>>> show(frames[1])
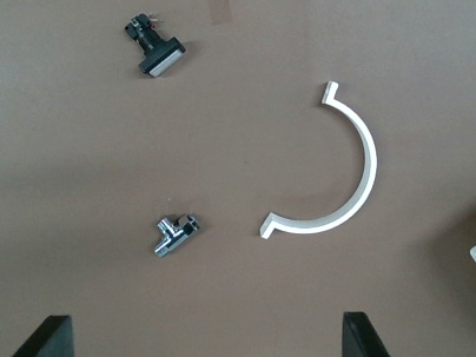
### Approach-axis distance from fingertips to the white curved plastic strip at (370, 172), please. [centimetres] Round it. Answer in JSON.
{"estimate_cm": 35}

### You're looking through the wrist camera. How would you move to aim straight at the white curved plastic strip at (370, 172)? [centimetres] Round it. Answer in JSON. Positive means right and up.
{"right_cm": 16, "up_cm": 1}

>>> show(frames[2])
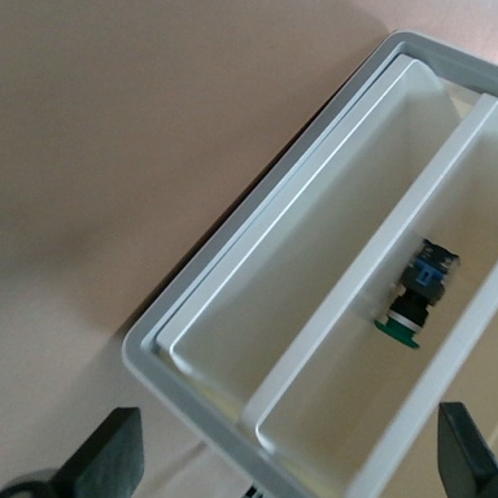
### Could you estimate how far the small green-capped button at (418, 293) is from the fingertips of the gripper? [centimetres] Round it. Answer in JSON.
{"estimate_cm": 21}

